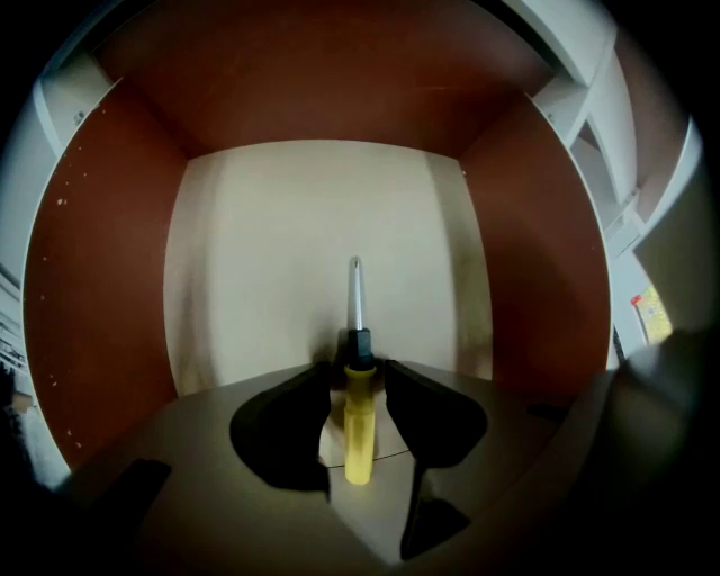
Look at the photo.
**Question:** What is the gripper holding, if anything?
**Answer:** A screwdriver

**Question:** how far away is the screwdriver at 357,417 from the surface at 408,236
**Answer:** 5.1 in

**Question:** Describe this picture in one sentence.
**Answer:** A black gripper holds a yellow-handled screwdriver over an open box or drawer with reddish-brown sides and a pale bottom.

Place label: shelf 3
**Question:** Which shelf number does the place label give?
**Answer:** Shelf 3

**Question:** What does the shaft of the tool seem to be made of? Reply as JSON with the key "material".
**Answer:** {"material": "metal"}

**Question:** How far from the open wooden drawer at 259,246 is the surface at 354,165?
**Answer:** 3.7 in

**Question:** Which one is closer to the lens, the open wooden drawer at 259,246 or the surface at 494,275, in this image?
**Answer:** the open wooden drawer at 259,246

**Question:** What's the range from the camera to the surface at 354,165?
**Answer:** 4.6 in

